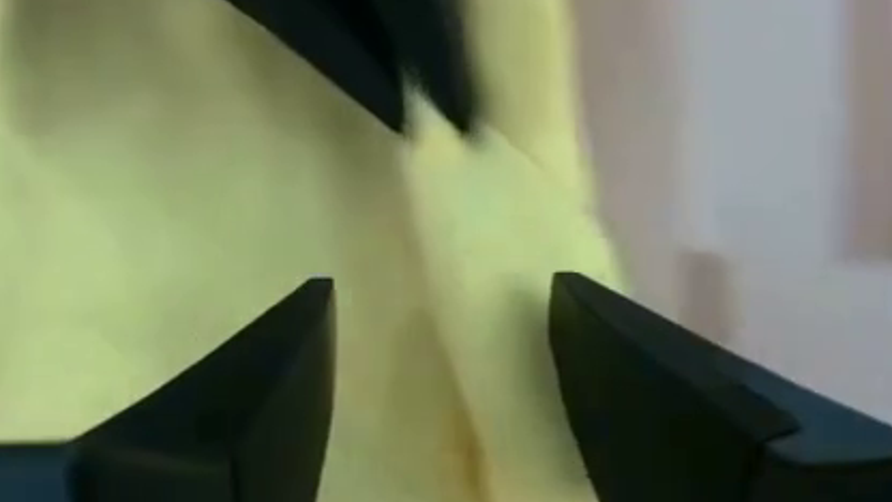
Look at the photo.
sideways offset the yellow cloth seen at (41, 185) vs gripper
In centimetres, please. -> Should be 8.8cm left.
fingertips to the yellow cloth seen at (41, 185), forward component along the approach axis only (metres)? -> 0.054m more.
